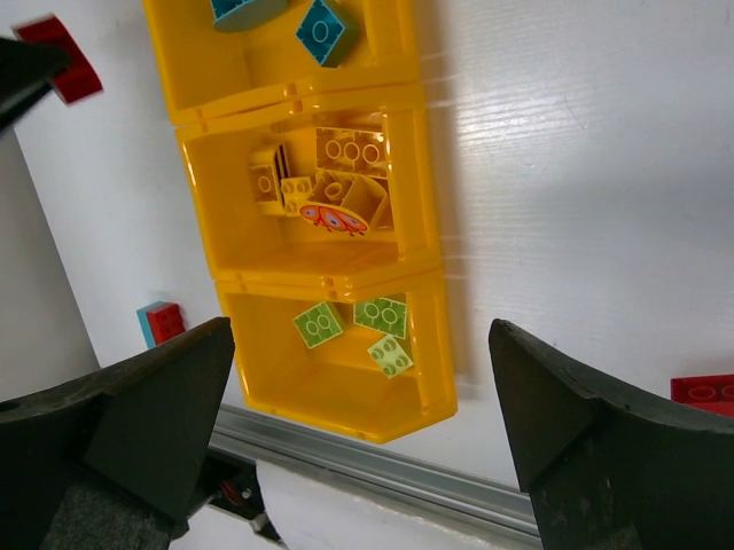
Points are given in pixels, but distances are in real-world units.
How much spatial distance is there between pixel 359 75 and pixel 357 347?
0.760 ft

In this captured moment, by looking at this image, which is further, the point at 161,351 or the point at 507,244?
the point at 507,244

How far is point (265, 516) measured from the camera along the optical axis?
1.996 ft

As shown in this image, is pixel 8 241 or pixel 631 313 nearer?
pixel 631 313

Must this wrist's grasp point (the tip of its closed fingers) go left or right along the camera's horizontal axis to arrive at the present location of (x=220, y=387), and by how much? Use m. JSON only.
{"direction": "left", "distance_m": 0.043}

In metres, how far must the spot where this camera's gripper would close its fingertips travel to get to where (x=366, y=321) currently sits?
0.218

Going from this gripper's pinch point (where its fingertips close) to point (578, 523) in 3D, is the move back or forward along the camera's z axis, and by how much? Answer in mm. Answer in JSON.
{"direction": "back", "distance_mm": 65}

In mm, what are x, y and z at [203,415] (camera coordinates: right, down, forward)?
(-48, 40, 125)

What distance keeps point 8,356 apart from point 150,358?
0.755 metres

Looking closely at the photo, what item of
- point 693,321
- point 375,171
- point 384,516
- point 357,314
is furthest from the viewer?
point 384,516

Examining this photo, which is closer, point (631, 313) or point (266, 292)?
point (631, 313)

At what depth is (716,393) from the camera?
0.262 m

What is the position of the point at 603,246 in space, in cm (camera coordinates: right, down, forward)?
(14.1, -1.5, 27.8)

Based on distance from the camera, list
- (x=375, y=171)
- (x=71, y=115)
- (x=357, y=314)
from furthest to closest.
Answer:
(x=71, y=115)
(x=357, y=314)
(x=375, y=171)

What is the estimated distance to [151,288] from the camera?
1.847 feet

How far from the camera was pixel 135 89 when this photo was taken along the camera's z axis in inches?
17.95

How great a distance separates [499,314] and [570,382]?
0.799ft

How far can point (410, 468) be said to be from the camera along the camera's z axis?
0.432 m

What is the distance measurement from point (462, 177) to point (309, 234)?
5.86 inches

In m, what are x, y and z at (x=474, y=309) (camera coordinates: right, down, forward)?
(0.073, 0.029, 0.339)

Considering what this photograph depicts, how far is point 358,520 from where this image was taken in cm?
48.8

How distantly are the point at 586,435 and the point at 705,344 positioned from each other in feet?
0.802

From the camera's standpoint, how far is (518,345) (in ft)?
0.390

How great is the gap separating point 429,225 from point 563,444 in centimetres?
22.0

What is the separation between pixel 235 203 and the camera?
0.369 m

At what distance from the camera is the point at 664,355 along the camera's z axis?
279 millimetres

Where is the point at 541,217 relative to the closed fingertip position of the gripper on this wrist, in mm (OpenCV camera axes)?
(113, -54, 142)
